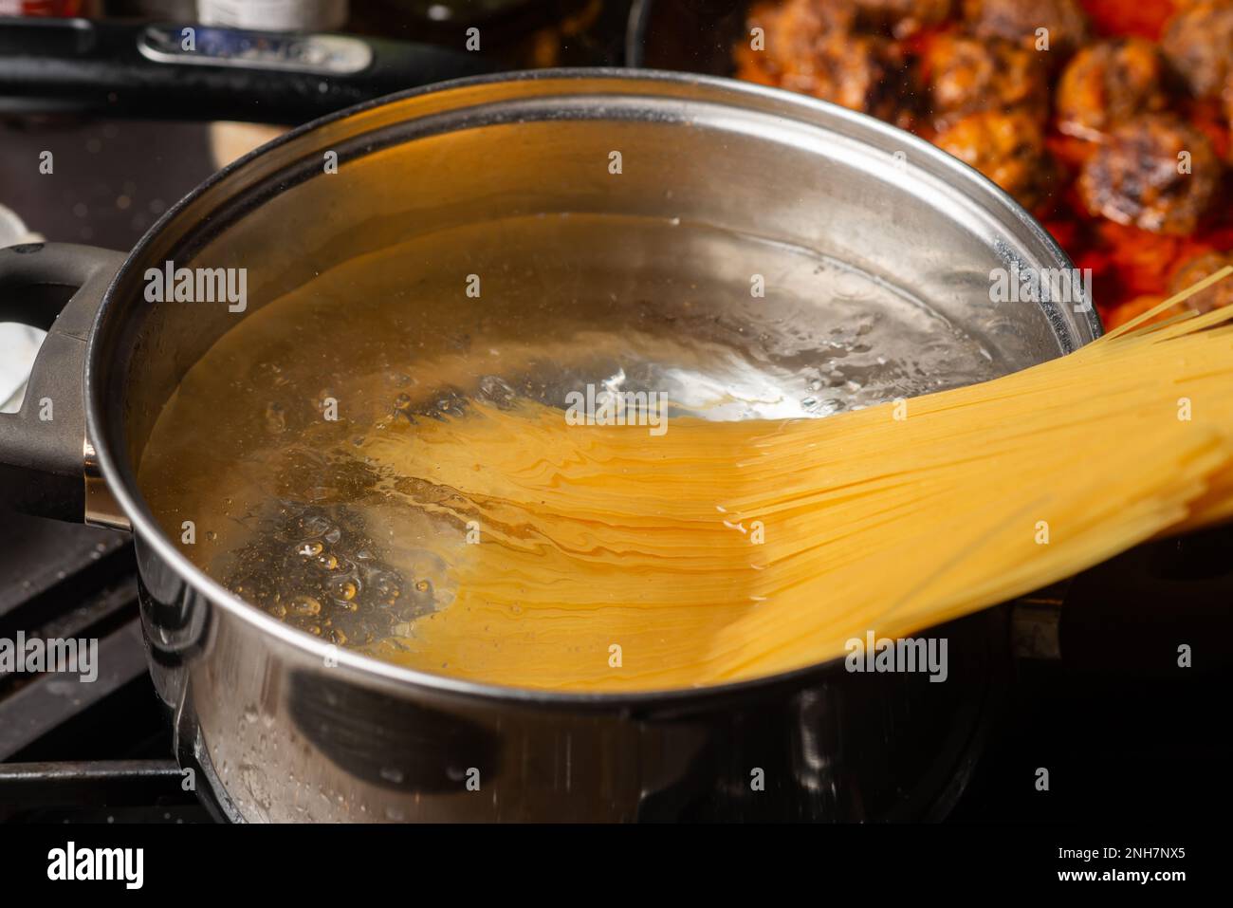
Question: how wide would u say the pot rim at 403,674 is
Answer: 17.7 cm

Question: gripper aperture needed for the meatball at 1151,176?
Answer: 4.5 cm

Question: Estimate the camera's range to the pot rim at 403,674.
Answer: 36.1 cm

